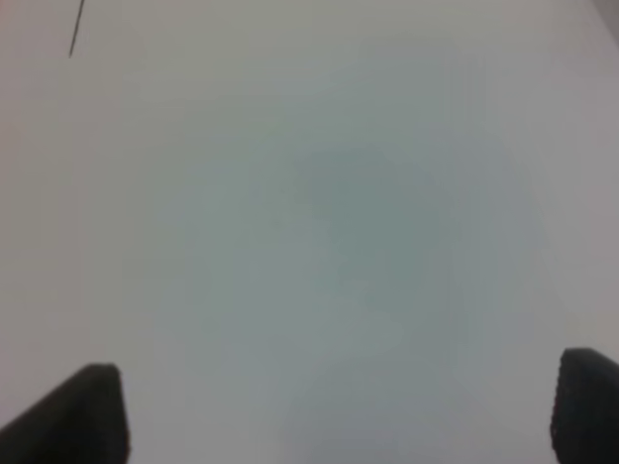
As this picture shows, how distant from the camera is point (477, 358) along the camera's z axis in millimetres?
371

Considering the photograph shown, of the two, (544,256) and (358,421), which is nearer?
(358,421)

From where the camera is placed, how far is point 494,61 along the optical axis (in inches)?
21.01

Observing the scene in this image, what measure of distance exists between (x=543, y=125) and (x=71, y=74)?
0.395 m

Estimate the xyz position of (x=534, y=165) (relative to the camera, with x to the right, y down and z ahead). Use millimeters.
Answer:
(172, -51, 463)

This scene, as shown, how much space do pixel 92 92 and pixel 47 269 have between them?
174mm

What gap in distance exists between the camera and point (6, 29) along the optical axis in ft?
1.833

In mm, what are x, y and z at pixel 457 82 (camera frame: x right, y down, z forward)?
(126, -127, 518)

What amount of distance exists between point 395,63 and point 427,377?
28.9 cm

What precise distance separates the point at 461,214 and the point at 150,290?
0.731 feet

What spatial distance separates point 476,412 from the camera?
0.351 m

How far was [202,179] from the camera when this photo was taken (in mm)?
453

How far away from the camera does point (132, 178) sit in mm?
454

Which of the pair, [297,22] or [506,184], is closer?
[506,184]

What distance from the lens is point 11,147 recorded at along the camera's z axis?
0.472 metres

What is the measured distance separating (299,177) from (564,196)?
19.5cm

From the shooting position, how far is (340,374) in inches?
14.33

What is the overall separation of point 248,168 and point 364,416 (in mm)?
207

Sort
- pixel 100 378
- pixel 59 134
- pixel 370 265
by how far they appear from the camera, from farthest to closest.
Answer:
pixel 59 134 > pixel 370 265 > pixel 100 378

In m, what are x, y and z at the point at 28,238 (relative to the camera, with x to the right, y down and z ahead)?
(-0.194, 0.004, 0.422)

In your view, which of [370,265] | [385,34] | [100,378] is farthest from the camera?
[385,34]

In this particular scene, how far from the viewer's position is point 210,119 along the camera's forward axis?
49.1 cm

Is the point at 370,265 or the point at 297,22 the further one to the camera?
the point at 297,22
